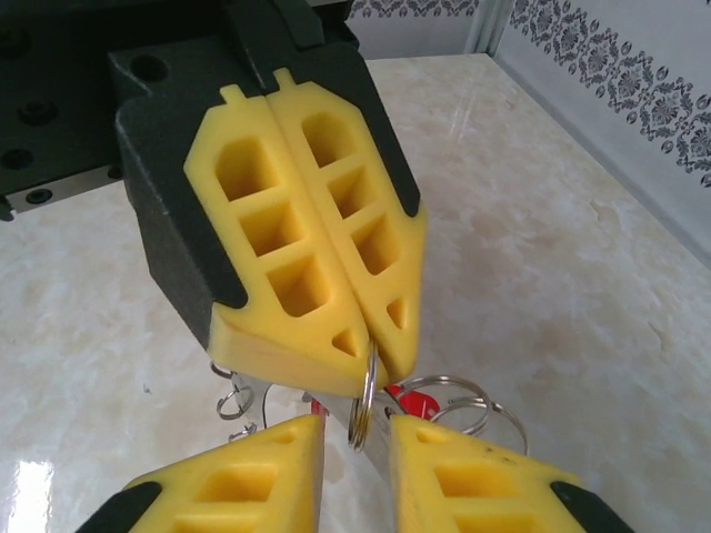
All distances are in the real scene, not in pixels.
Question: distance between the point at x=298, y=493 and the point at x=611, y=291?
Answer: About 42.4 centimetres, straight-line.

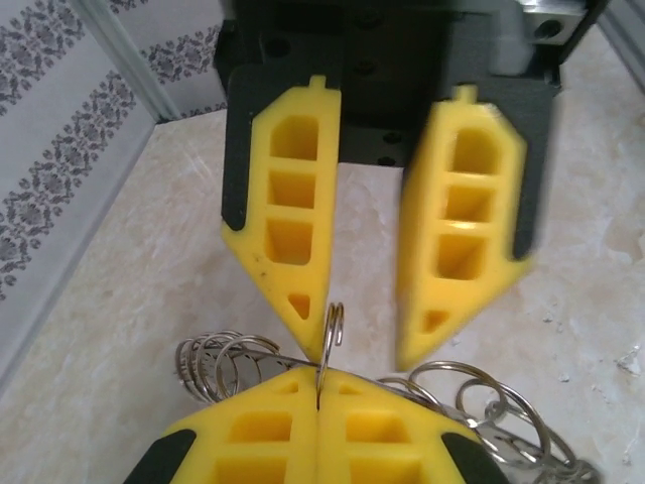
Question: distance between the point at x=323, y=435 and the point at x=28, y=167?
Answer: About 63.6 centimetres, straight-line.

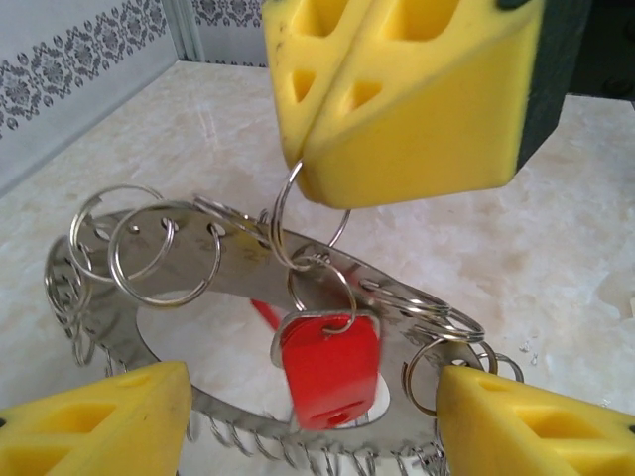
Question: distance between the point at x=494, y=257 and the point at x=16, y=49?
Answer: About 59.8 centimetres, straight-line.

